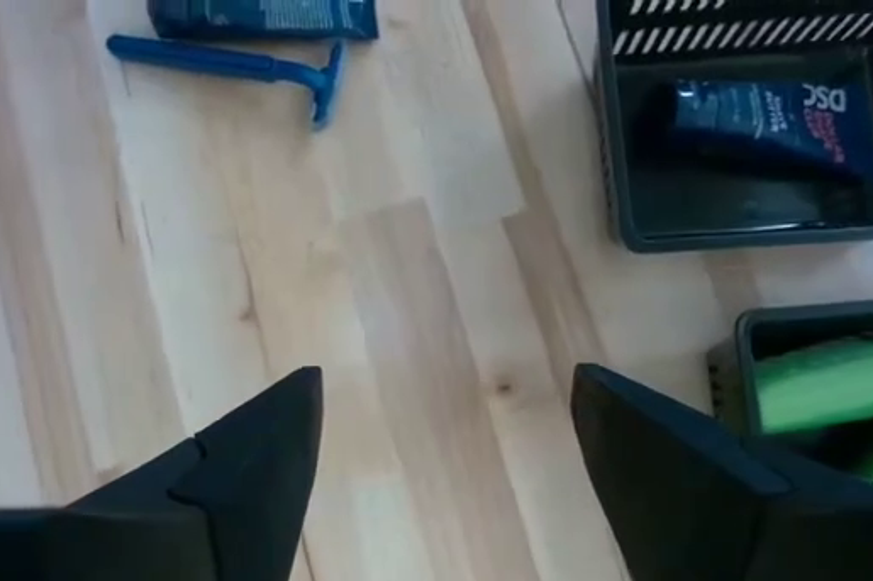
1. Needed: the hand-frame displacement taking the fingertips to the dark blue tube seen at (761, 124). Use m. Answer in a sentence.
The fingertips will meet the dark blue tube seen at (761, 124) after a gripper-frame move of 0.137m to the right, 0.047m up and 0.146m forward.
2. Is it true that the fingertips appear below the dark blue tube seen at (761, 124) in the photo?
Yes.
